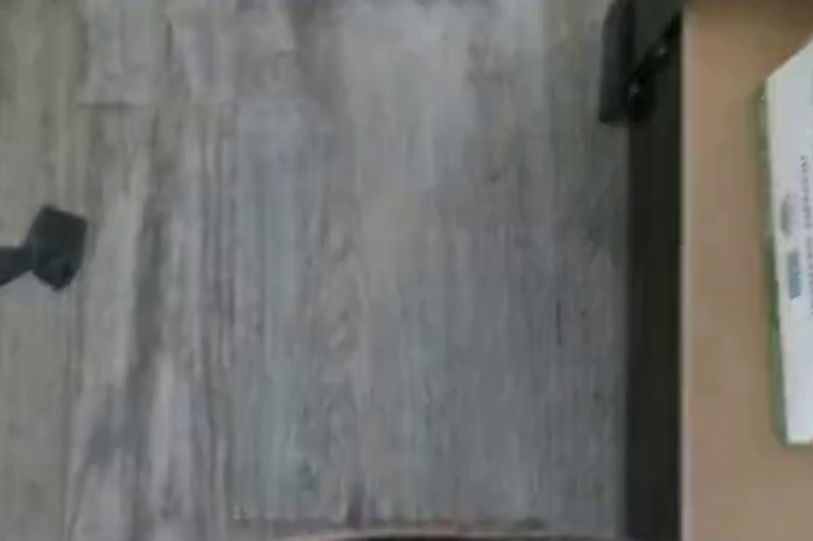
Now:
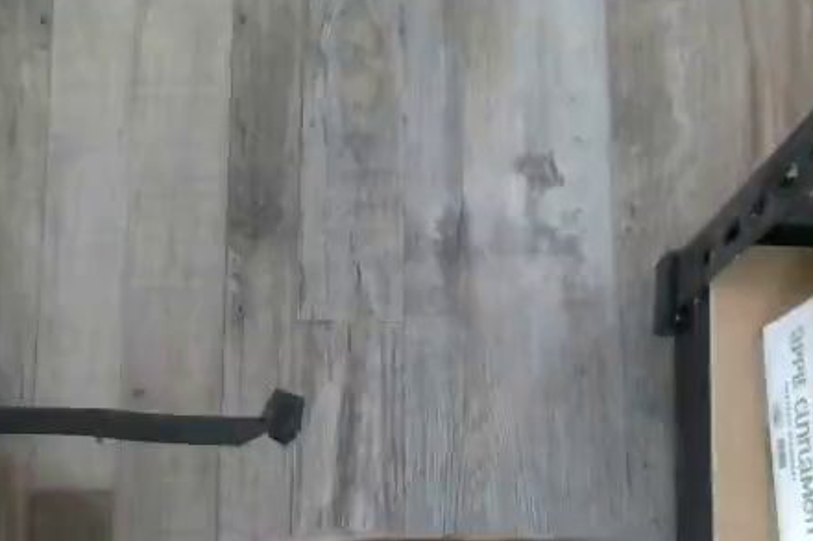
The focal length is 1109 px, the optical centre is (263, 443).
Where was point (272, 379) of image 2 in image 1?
[40, 191]
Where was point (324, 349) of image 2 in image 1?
[117, 147]
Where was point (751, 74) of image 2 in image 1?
out of view
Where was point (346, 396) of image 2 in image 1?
[149, 216]
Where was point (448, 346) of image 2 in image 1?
[300, 140]
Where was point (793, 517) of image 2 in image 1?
[811, 376]
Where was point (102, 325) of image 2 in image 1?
out of view
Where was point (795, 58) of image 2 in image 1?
out of view
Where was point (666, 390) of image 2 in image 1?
[615, 204]
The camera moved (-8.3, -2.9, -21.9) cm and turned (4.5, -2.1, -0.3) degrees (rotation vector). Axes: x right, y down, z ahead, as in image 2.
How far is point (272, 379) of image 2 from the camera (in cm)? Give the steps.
Same point in image 1: (40, 191)
Lens distortion: small
Without the rotation = (40, 191) rotated by (-4.5, 2.1, 0.3) degrees = (86, 281)
Parallax in x = 86 - 272 = -186 px
Pixels from centre = 86 - 263 = -177 px
Depth = (focal length * move right - pixels from centre * move ahead) / parallax = (1109 * (-8.3) - (-177) * (-21.9)) / (-186) = (-9204.7 - 3876.3) / (-186) = -13081 / (-186) = 70.3 cm
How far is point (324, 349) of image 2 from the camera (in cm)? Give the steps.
Same point in image 1: (117, 147)
Lens distortion: small
Without the rotation = (117, 147) rotated by (-4.5, 2.1, 0.3) degrees = (162, 239)
Parallax in x = 162 - 324 = -162 px
Pixels from centre = 162 - 263 = -101 px
Depth = (focal length * move right - pixels from centre * move ahead) / parallax = (1109 * (-8.3) - (-101) * (-21.9)) / (-162) = (-9204.7 - 2211.9) / (-162) = -11416.6 / (-162) = 70.5 cm
